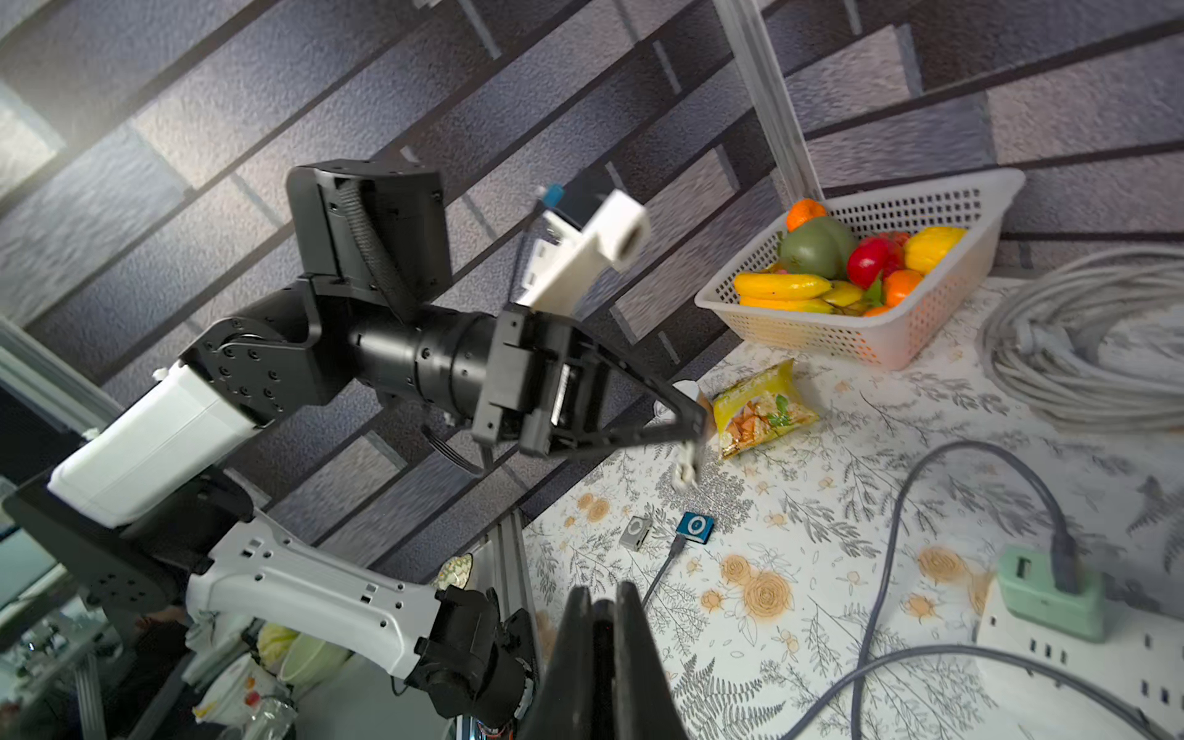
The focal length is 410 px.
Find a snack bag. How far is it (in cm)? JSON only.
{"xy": [763, 409], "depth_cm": 52.0}
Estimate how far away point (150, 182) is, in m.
0.494
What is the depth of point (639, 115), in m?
0.638
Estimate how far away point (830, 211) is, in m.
0.689
